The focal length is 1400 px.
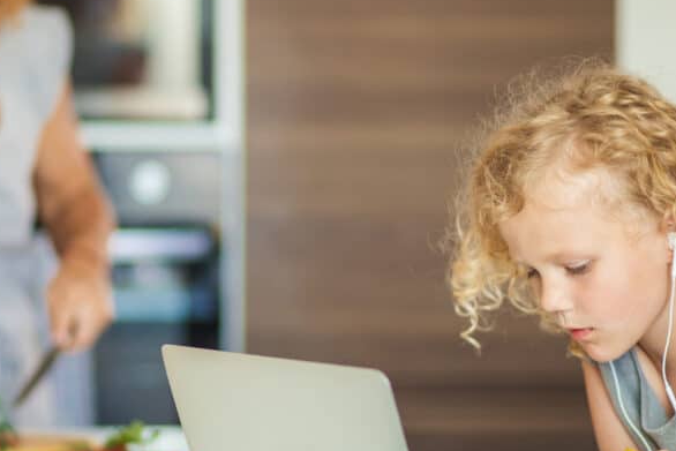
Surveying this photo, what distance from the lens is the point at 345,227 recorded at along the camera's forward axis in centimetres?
300

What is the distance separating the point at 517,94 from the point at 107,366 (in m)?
1.02

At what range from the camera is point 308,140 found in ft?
9.78

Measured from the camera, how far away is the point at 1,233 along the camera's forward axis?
282cm

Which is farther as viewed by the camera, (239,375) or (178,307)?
(178,307)

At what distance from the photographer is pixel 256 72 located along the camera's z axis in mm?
2959

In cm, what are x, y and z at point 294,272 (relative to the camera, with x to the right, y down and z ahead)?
(-9, 10, 299)

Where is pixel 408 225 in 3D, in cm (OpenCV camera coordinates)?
(15, 0, 301)

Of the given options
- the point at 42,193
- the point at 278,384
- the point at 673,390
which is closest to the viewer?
the point at 278,384

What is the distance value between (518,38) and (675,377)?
172 cm

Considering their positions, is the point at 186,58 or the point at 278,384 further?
the point at 186,58

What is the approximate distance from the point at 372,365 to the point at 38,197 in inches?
31.1

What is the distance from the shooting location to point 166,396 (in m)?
2.97

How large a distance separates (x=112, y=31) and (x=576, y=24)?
3.25 ft

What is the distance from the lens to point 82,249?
2890mm

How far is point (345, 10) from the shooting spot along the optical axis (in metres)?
2.98

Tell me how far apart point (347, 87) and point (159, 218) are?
49 centimetres

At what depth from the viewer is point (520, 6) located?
3.01 metres

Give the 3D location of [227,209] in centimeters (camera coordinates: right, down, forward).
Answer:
(-23, -3, 295)

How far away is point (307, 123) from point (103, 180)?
0.45m

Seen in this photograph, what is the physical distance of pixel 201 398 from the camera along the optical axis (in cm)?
115

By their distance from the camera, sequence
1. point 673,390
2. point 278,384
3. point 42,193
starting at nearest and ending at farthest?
point 278,384 < point 673,390 < point 42,193

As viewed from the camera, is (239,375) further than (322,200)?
No
